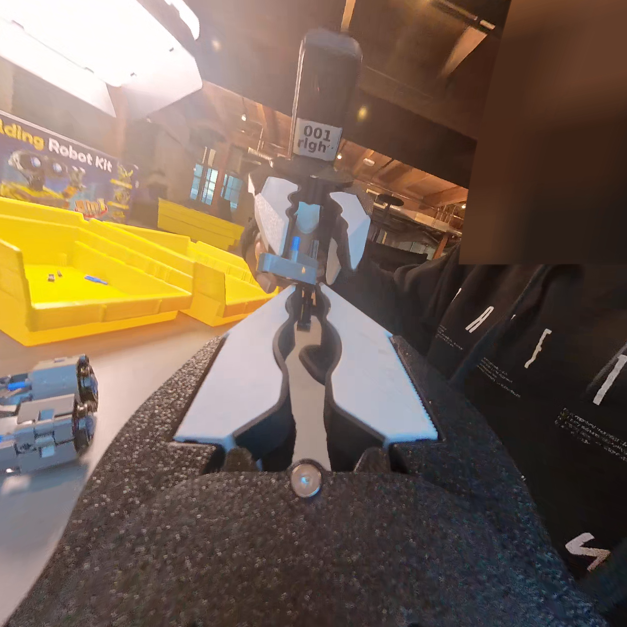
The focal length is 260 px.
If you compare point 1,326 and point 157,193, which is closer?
point 1,326

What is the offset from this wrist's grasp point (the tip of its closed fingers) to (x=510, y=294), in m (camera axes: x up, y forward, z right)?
(0.004, 0.112, 0.198)

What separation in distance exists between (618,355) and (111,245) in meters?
0.65

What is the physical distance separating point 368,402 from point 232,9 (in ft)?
14.25

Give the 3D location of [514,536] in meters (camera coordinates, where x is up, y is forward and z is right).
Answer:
(-0.041, 0.048, 0.037)

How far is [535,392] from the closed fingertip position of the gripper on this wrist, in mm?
185

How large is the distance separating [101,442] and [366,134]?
4338 millimetres

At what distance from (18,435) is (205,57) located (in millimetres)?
4568

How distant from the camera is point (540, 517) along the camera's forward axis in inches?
6.30

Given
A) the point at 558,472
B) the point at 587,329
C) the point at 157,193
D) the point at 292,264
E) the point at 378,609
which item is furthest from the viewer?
the point at 157,193

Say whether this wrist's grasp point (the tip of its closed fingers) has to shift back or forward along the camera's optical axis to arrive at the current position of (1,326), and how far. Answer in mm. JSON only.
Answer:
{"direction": "forward", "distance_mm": 121}

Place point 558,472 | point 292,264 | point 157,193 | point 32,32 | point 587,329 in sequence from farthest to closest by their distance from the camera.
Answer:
point 157,193
point 32,32
point 587,329
point 558,472
point 292,264

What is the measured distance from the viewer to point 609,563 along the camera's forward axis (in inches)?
5.02

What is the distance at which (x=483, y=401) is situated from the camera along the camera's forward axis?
23.0 cm

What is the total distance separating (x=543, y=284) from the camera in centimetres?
23.1

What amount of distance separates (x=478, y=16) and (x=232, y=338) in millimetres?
3479

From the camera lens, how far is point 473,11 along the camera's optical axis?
213.4 centimetres

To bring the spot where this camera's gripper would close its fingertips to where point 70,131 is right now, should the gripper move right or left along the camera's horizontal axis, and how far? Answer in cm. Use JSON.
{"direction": "left", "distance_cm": 46.1}

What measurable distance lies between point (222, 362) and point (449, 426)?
0.07 meters

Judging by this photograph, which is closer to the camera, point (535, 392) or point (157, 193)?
point (535, 392)

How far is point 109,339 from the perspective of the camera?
329 mm

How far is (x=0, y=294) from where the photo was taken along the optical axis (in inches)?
10.19

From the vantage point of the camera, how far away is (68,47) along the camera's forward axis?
489 mm

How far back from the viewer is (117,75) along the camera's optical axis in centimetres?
55.2

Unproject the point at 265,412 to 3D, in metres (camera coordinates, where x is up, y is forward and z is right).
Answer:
(-0.026, 0.069, -0.013)

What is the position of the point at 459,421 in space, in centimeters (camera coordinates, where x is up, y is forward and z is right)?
(-2.8, 6.8, 3.8)

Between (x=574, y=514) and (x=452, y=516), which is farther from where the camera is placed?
(x=574, y=514)
